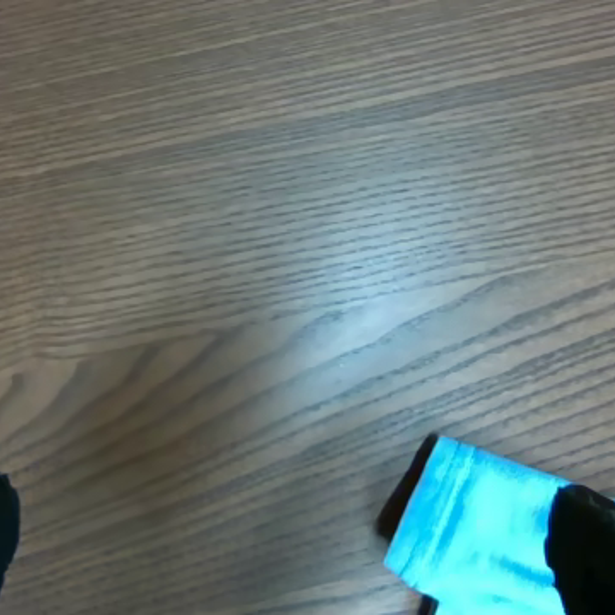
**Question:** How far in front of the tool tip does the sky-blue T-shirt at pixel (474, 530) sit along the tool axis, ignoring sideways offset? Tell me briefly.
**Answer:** Close to 9.2cm.

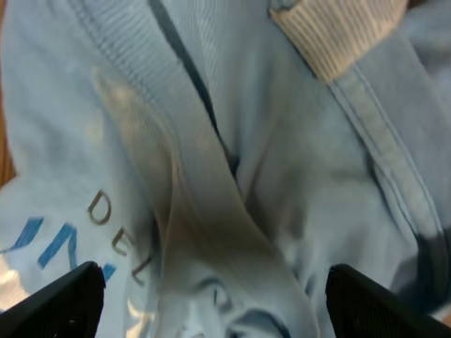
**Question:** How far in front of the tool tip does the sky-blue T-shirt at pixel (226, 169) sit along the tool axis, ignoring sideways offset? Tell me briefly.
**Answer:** Close to 3.4cm.

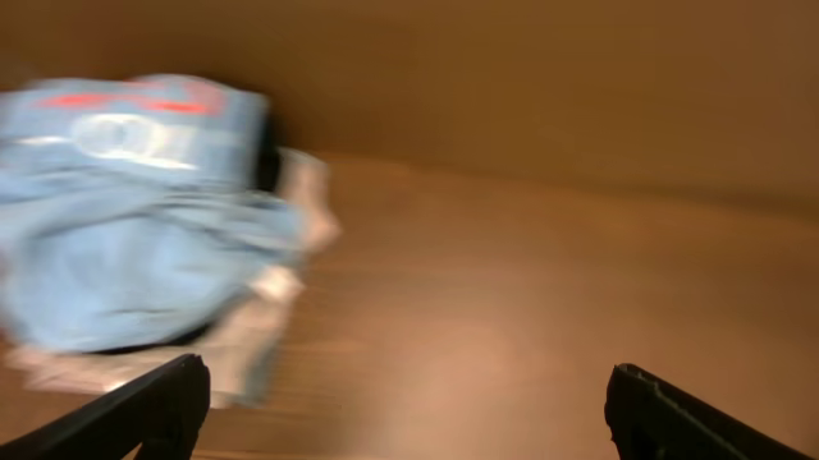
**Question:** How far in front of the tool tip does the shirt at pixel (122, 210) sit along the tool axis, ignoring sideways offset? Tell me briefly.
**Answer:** Close to 27.2cm.

